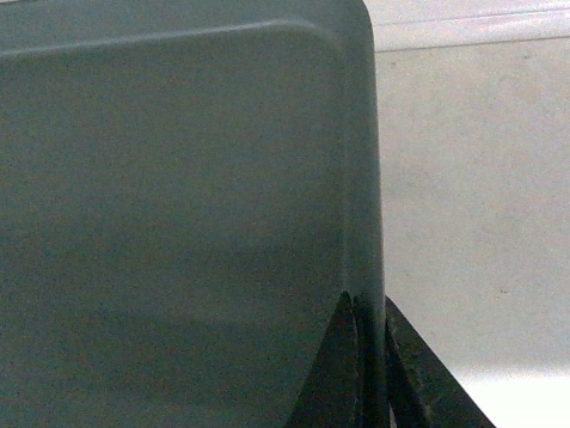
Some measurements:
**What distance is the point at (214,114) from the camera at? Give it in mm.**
147 mm from the camera.

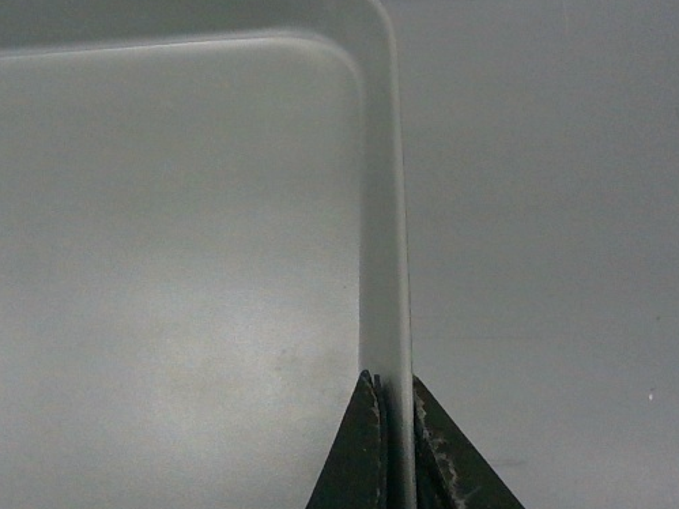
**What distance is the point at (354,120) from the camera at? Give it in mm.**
135 mm from the camera.

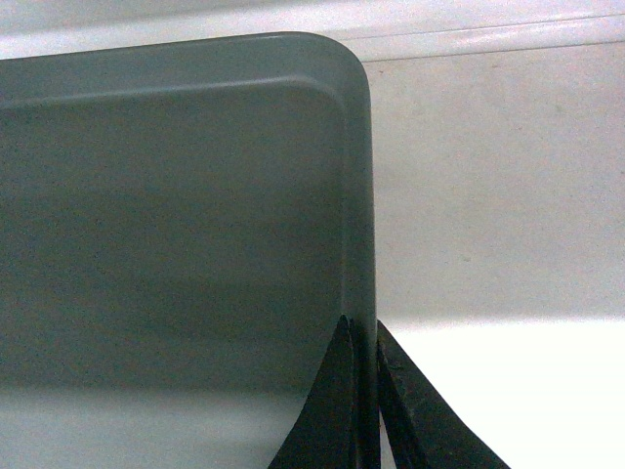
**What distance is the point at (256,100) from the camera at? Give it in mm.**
153 mm from the camera.

